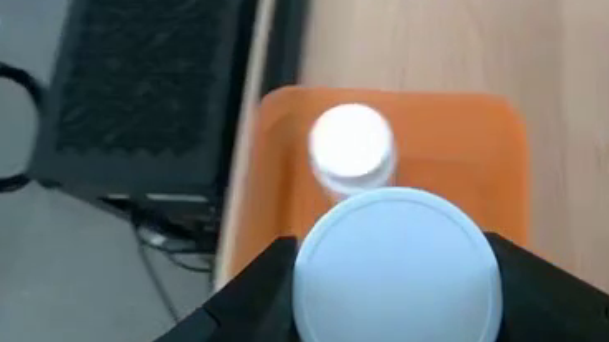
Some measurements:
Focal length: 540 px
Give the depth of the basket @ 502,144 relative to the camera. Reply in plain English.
Relative to the camera, the basket @ 502,144 sits at a depth of 26.3 cm.
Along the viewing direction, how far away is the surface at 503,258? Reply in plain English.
The surface at 503,258 lies at roughly 9.0 cm from the camera.
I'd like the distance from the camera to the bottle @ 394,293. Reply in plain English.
As far as I can tell, the bottle @ 394,293 is 8.9 cm from the camera.
